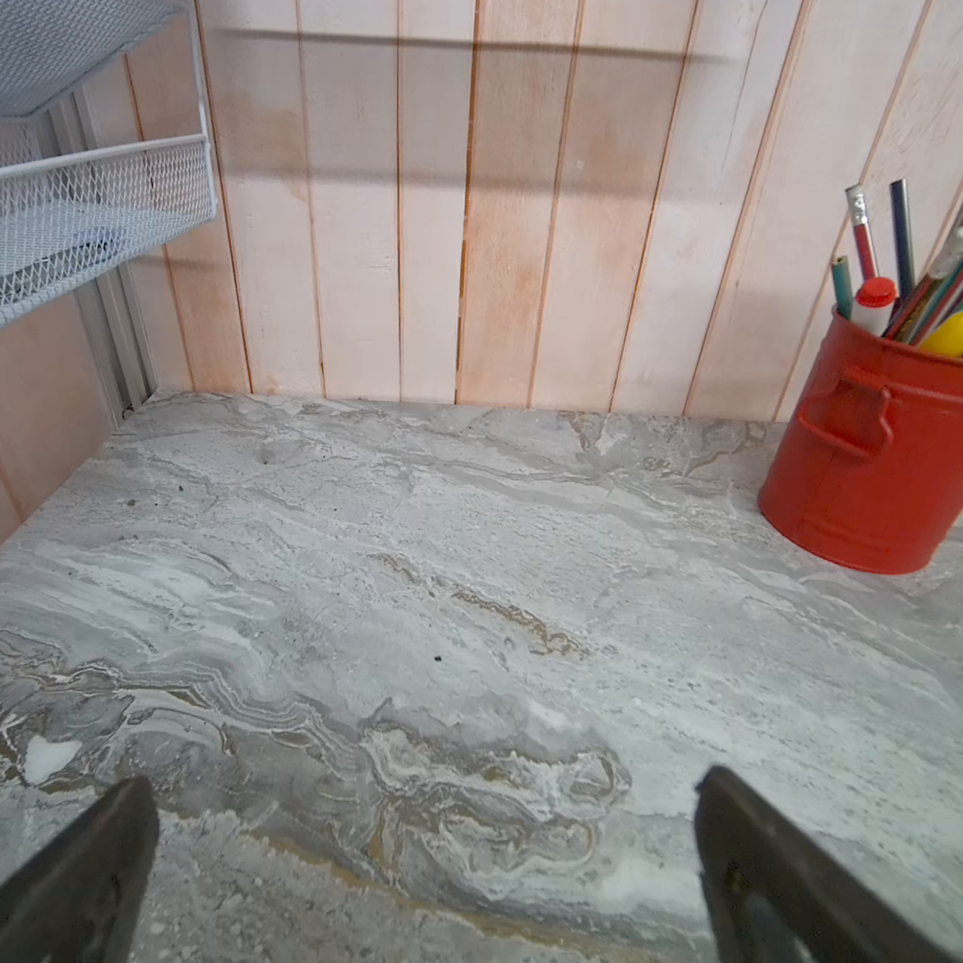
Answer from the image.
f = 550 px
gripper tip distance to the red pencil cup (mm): 296
